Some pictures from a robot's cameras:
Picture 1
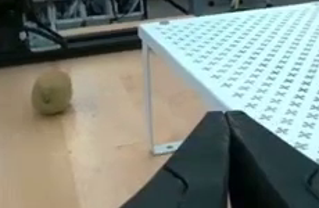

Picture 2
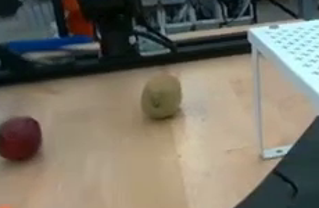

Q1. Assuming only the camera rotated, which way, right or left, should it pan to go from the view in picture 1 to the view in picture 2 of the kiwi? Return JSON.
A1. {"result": "left"}

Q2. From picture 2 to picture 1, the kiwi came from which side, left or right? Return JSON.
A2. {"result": "right"}

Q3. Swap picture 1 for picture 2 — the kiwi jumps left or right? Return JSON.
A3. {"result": "right"}

